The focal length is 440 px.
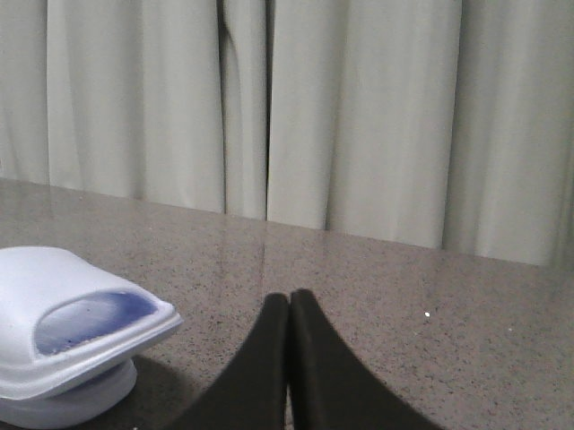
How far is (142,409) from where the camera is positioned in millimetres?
279

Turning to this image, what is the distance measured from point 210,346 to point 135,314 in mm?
115

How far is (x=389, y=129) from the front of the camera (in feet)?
2.007

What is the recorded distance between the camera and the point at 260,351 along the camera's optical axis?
0.084 meters

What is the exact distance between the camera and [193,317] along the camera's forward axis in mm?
394

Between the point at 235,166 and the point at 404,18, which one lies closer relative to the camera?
the point at 404,18

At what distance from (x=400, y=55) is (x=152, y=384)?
0.493m

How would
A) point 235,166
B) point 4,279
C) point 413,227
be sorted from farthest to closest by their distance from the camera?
point 235,166, point 413,227, point 4,279

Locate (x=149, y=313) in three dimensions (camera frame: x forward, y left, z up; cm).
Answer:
(24.9, 7.9, -6.1)

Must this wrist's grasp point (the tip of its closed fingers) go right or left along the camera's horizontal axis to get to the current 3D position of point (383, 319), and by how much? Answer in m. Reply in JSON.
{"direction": "right", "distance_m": 0.086}

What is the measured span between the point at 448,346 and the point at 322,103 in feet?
1.232

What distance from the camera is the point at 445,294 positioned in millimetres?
469

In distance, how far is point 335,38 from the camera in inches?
24.24

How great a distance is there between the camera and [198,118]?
2.277 feet

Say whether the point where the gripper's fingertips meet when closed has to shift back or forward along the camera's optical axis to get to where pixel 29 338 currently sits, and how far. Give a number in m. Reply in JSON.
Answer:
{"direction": "forward", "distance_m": 0.094}

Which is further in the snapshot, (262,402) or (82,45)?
(82,45)

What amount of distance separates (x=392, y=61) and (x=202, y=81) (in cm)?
28.6

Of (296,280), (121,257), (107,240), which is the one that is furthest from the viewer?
(107,240)

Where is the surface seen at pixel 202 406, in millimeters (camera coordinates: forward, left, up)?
(67, 13, -30)

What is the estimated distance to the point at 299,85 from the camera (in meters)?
0.624

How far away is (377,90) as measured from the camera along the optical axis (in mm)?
618

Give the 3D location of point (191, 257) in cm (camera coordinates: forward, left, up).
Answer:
(52.9, 11.9, -6.2)

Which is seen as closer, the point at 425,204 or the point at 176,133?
the point at 425,204

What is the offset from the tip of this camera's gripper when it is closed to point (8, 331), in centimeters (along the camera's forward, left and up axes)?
(10.1, 13.9, -3.0)

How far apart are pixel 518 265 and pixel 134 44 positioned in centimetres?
66.9

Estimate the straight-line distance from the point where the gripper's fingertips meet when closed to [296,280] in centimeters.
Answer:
36.6

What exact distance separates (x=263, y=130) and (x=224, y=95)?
0.294ft
